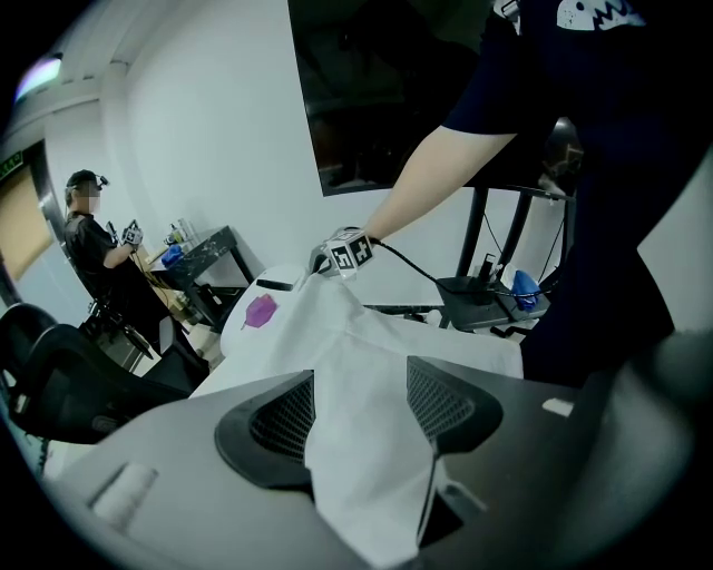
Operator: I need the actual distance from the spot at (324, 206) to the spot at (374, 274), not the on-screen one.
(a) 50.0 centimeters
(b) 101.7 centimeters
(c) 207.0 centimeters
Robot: (a) 50.0 centimeters
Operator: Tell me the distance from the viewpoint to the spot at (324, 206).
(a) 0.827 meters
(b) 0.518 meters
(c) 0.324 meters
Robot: (a) 0.827 meters
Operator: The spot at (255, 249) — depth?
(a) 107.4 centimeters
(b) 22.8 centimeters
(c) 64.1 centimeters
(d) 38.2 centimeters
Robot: (a) 107.4 centimeters
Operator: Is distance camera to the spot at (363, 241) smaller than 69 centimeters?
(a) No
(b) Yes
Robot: (b) Yes
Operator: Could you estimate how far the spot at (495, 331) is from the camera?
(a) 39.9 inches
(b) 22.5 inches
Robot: (a) 39.9 inches
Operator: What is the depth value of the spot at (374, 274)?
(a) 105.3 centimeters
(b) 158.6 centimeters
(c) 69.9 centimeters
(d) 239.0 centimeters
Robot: (a) 105.3 centimeters
